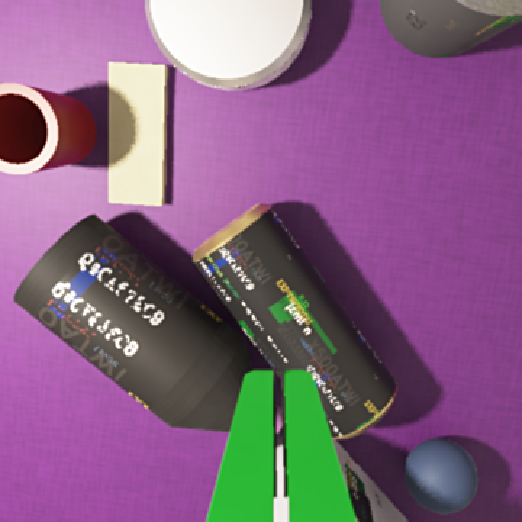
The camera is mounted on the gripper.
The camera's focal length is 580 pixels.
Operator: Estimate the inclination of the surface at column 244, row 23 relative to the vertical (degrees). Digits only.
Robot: 90
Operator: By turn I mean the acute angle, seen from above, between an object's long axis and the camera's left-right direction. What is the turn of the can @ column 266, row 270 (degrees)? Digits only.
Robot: 54
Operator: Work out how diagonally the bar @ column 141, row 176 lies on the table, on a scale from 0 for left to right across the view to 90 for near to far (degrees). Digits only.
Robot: 87
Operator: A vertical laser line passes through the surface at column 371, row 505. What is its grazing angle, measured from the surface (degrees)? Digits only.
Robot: 0
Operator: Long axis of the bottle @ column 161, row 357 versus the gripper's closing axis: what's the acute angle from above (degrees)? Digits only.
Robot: 42
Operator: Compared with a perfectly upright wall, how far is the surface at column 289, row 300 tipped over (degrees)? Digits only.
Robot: 71
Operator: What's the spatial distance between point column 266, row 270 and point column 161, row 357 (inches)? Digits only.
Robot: 3
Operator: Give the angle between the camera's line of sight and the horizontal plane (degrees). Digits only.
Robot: 77
